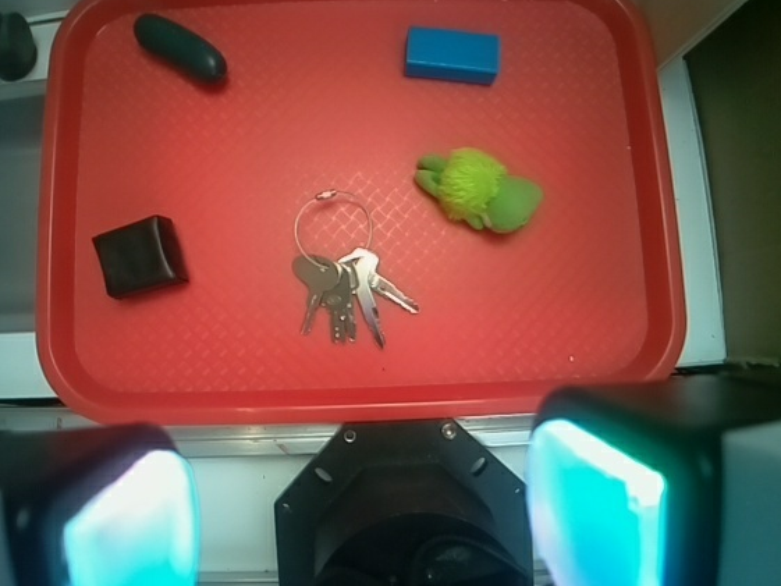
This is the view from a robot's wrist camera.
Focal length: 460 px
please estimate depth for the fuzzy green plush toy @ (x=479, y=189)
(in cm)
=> approx. 26.7 cm
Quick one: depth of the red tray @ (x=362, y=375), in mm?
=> approx. 288 mm
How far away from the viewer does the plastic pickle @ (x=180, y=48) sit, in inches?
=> approx. 11.2 in
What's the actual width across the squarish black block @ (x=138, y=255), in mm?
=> approx. 48 mm
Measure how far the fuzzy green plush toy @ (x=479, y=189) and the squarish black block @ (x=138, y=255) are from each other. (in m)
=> approx. 0.207 m
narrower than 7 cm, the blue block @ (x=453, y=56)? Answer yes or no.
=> yes
